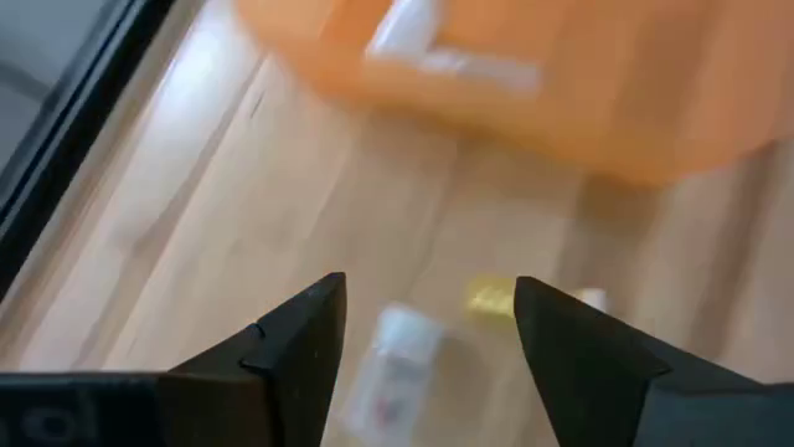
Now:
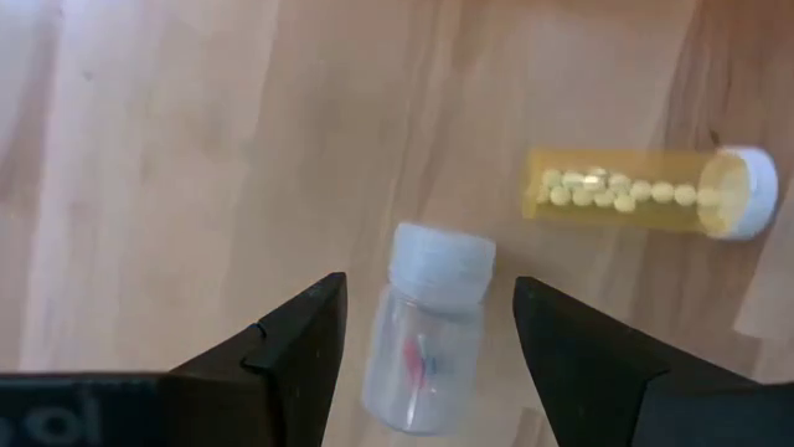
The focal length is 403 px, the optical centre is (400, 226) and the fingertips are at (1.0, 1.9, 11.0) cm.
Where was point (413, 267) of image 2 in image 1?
[389, 332]
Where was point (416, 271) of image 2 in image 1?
[390, 334]
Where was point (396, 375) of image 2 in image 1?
[362, 419]
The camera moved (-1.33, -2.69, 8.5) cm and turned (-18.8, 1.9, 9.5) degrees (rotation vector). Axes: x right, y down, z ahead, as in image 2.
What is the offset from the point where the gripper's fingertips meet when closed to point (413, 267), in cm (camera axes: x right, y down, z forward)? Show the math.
In image 1: (389, 332)
Lens distortion: small
Without the rotation = (389, 332) rotated by (18.8, -1.9, -9.5) degrees = (382, 199)
Shift in y = 199 - 267 = -68 px
Pixels from centre = 199 - 226 = -27 px
Depth = (focal length * move down - pixels from centre * move ahead) / shift = (403 * (-2.69) - (-27) * 8.5) / (-68) = (-1084.07 - (-229.5)) / (-68) = -854.57 / (-68) = 12.6 cm
Right of the camera = (x - centre x) * depth / focal length = (413 - 400) * 12.6 / 403 = 0.4 cm
Down from the camera = (y - centre y) * depth / focal length = (267 - 226) * 12.6 / 403 = 1.3 cm
Offset = (right, down, depth) - fingertips = (0.4, 1.3, 12.6) - (1.0, 1.9, 11.0) = (-0.6, -0.6, 1.6) cm
If I closed now, would that point be between the fingertips? no
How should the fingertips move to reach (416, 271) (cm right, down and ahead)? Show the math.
In image 1: (390, 334)
Lens distortion: small
Without the rotation = (390, 334) rotated by (18.8, -1.9, -9.5) degrees = (384, 201)
Shift in y = 201 - 271 = -70 px
Pixels from centre = 201 - 226 = -25 px
Depth = (focal length * move down - pixels from centre * move ahead) / shift = (403 * (-2.69) - (-25) * 8.5) / (-70) = (-1084.07 - (-212.5)) / (-70) = -871.57 / (-70) = 12.5 cm
Right of the camera = (x - centre x) * depth / focal length = (416 - 400) * 12.5 / 403 = 0.5 cm
Down from the camera = (y - centre y) * depth / focal length = (271 - 226) * 12.5 / 403 = 1.4 cm
Offset = (right, down, depth) - fingertips = (0.5, 1.4, 12.5) - (1.0, 1.9, 11.0) = (-0.5, -0.5, 1.5) cm
If I closed now, would that point be between the fingertips? no
